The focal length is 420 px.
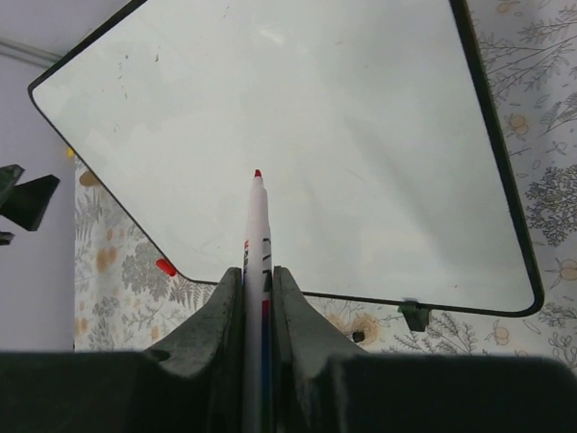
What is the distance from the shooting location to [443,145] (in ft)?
0.80

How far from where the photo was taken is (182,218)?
0.40 meters

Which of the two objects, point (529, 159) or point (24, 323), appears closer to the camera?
point (529, 159)

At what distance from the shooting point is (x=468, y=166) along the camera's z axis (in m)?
0.24

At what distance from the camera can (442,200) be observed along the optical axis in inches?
10.75

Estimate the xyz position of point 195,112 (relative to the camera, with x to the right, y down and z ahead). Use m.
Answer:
(-0.070, -0.078, 0.309)

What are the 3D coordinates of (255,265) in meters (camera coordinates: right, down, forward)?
(-0.011, 0.015, 0.128)

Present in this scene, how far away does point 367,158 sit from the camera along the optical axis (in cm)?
28.8

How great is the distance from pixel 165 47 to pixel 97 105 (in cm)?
11.1

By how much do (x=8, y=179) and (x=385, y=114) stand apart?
0.38m

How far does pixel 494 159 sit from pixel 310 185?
13.2 cm

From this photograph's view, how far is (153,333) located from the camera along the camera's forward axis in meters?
0.63

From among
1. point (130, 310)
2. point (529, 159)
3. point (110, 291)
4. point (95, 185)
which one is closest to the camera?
point (529, 159)

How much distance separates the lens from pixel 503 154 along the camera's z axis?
0.23m

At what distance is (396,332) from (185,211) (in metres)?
0.23

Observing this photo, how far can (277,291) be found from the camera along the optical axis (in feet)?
0.37

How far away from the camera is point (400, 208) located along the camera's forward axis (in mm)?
305

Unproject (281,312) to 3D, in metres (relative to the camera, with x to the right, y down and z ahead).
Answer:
(-0.002, 0.022, 0.097)

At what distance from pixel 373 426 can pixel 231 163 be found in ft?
1.03

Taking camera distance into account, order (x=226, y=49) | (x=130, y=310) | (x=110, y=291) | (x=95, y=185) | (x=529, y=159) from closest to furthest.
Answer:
(x=226, y=49) → (x=529, y=159) → (x=130, y=310) → (x=110, y=291) → (x=95, y=185)

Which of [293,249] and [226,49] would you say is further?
[293,249]

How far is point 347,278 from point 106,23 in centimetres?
28.3

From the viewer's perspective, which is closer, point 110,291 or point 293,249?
point 293,249
